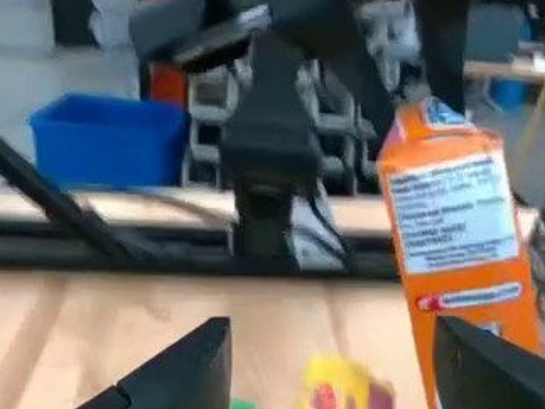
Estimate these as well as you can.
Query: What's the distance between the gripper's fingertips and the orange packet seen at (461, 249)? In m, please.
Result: 0.090 metres
